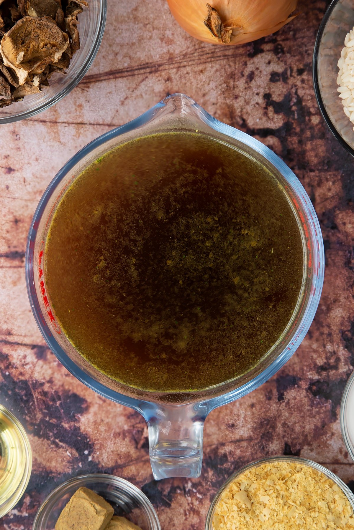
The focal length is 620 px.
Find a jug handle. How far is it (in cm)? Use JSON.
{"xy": [175, 439], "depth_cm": 28.4}
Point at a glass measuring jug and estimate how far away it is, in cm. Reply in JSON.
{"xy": [177, 407], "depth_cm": 29.0}
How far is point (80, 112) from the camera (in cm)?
33.5
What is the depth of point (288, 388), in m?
0.341
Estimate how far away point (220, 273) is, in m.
0.264
